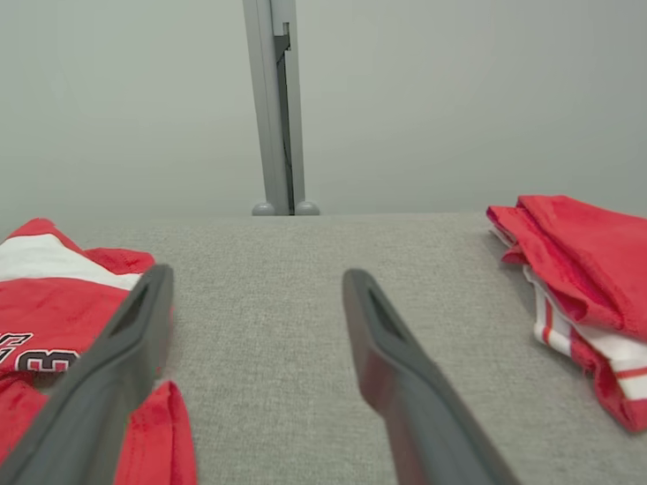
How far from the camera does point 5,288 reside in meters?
0.23

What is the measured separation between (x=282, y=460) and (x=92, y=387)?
5.33 inches

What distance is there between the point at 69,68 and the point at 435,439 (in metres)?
0.74

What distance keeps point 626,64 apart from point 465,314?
521 millimetres

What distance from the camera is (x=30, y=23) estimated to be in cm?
57.7

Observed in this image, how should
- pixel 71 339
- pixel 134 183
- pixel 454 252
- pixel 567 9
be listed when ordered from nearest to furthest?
pixel 71 339 → pixel 454 252 → pixel 567 9 → pixel 134 183

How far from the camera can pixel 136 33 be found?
0.58 meters

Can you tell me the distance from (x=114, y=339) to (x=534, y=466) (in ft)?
0.59

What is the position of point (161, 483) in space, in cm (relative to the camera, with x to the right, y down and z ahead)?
(-6.4, 9.6, 16.1)

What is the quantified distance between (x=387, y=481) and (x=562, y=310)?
14.5 cm

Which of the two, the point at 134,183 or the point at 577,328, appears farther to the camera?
the point at 134,183

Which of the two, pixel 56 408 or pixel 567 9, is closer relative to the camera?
pixel 56 408

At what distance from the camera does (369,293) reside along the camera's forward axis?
3.92 inches

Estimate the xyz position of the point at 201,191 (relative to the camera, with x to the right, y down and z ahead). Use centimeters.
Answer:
(-20.4, -8.6, 70.2)

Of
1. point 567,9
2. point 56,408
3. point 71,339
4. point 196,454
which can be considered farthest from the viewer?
point 567,9

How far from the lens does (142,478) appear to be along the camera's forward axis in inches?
6.40

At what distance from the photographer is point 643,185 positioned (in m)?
0.68

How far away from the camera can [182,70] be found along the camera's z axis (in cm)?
60.8

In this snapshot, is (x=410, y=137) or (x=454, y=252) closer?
(x=454, y=252)

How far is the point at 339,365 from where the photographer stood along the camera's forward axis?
229 millimetres

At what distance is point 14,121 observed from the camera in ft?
2.13

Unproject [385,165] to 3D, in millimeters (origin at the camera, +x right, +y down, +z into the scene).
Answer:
(90, -117, 675)

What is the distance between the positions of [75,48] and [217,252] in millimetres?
479
